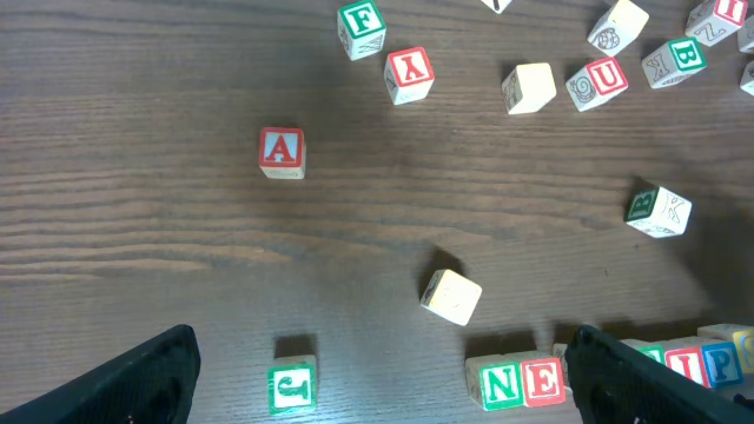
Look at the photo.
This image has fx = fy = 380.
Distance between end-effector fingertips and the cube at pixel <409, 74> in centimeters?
24.7 cm away.

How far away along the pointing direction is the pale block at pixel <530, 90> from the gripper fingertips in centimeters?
The pale block at pixel <530, 90> is 24.7 cm ahead.

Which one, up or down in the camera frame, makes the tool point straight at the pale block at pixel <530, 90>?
Up from the camera's view.

